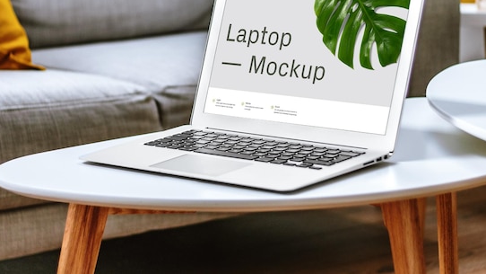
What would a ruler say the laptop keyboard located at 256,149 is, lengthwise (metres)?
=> About 0.29 m.
